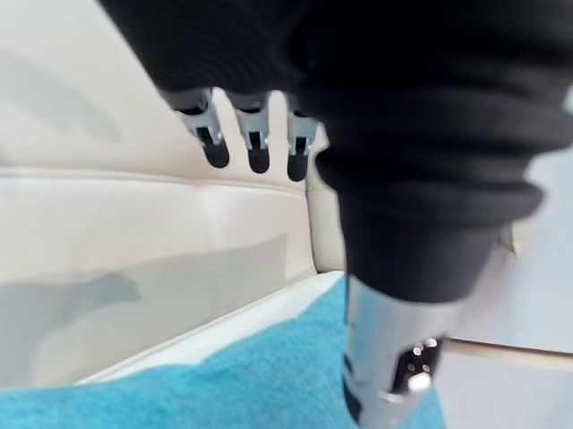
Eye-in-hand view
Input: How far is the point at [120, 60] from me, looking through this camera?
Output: 0.269 metres from the camera.
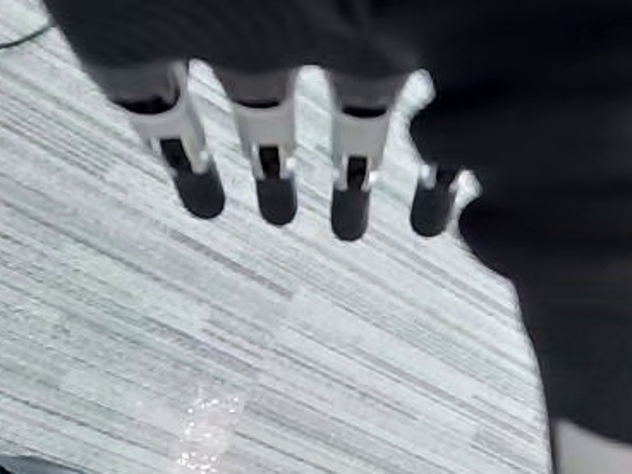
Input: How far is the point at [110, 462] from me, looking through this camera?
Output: 0.528 metres from the camera.
